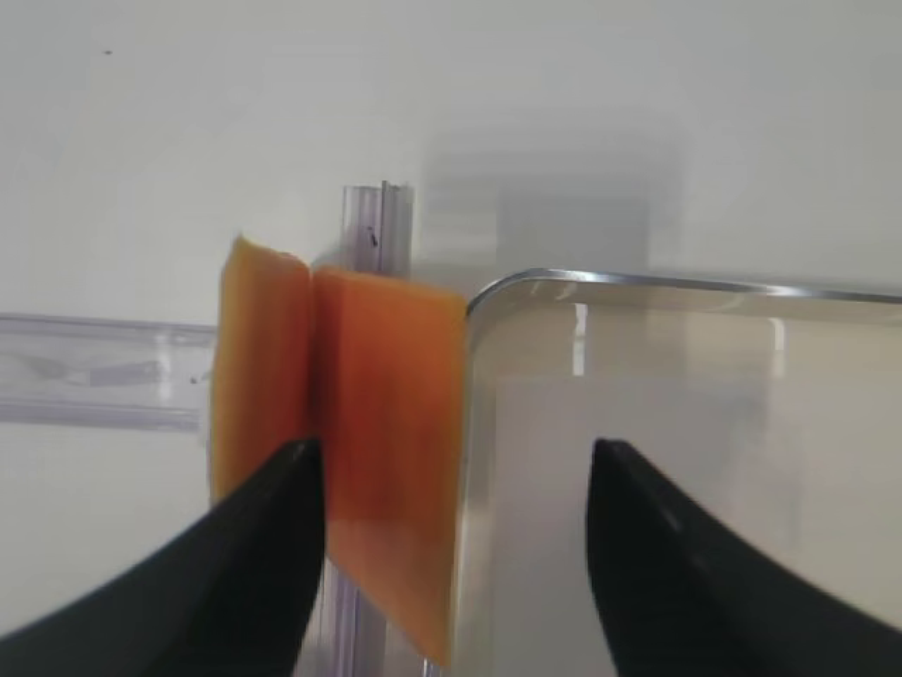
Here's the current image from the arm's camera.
Q1. What is the forward (approach-axis) distance from the jaw tips to the cheese near (381, 437)?
(1) 99 millimeters (2) 46 millimeters (3) 212 millimeters
A1. (2)

Q2. How far do I need to slide sideways to line up with the cheese near (381, 437)?
A2. 18 millimeters left

